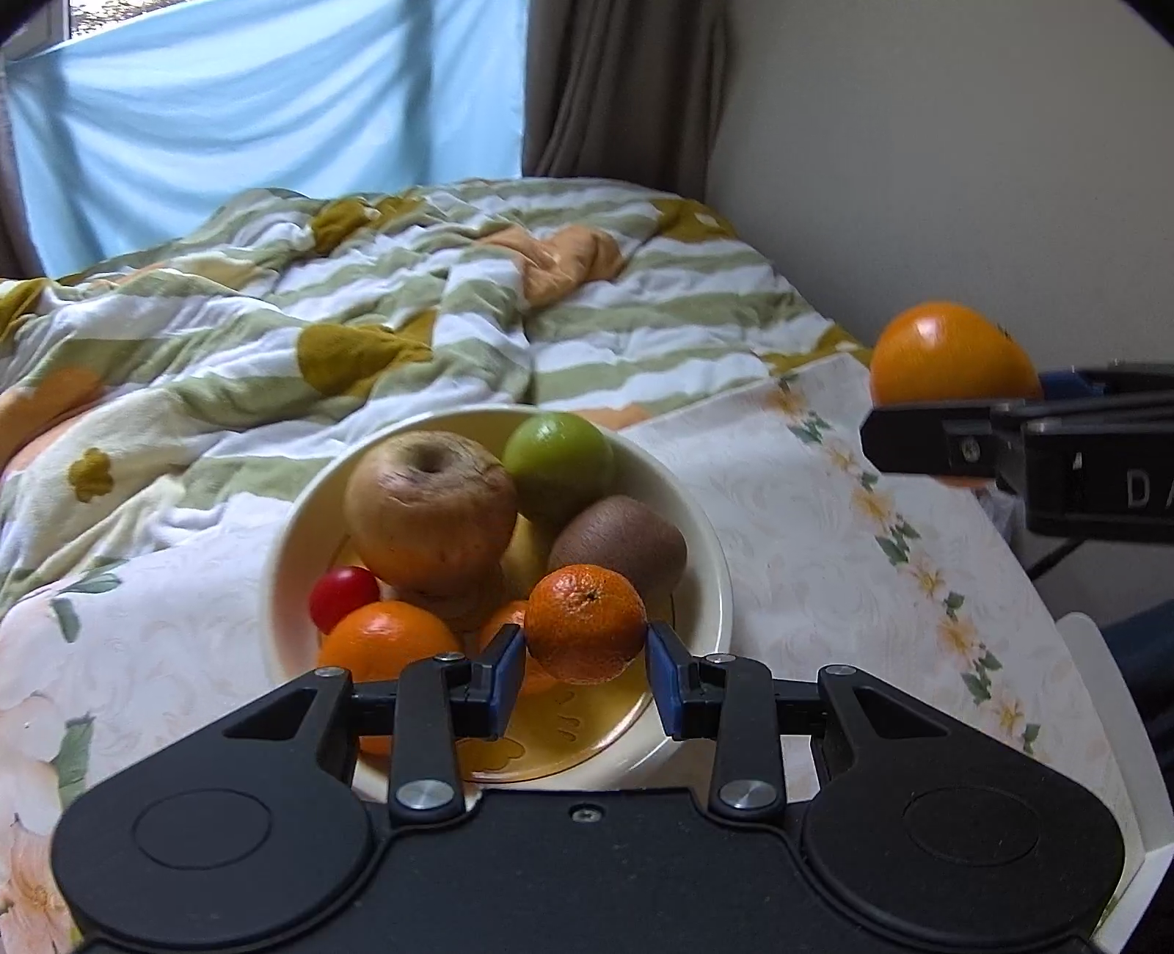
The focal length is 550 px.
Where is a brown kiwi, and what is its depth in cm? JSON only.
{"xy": [621, 534], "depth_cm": 21.8}
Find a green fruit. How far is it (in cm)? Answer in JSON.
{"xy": [560, 461], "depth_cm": 23.5}
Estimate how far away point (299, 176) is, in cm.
98.5
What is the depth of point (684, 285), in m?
0.770
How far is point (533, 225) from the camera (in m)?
0.871
